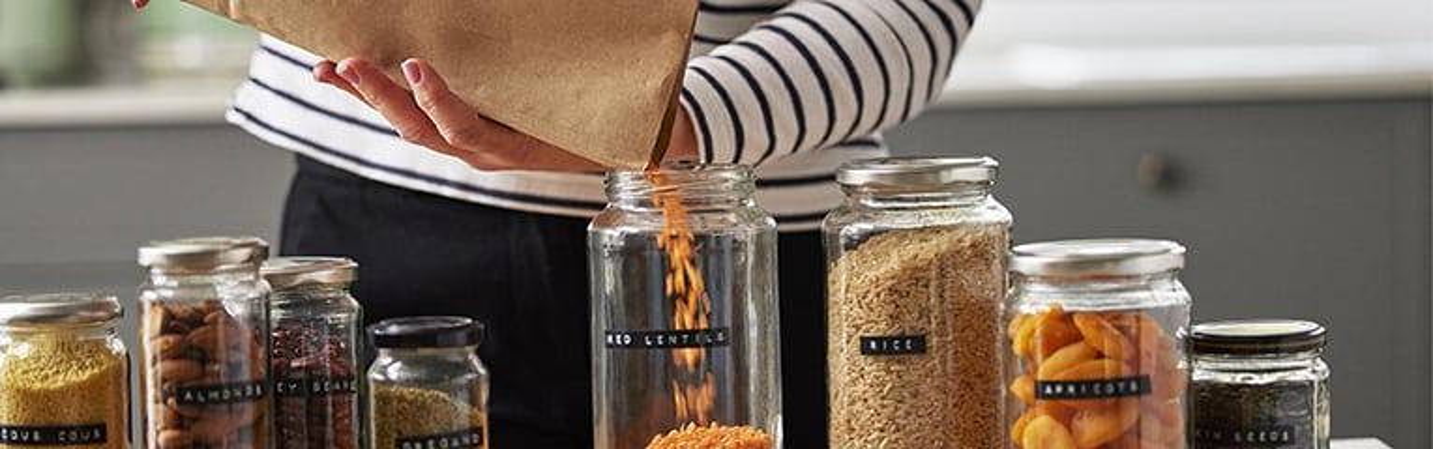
Please estimate the real-world length of the black label at pixel (x=1093, y=388), taking its longest visible dimension.

0.05 m

Compute the norm of the vector from the silver metal lid at pixel (x=1096, y=257) to the black plastic lid at pixel (x=1257, y=337).

0.11 m

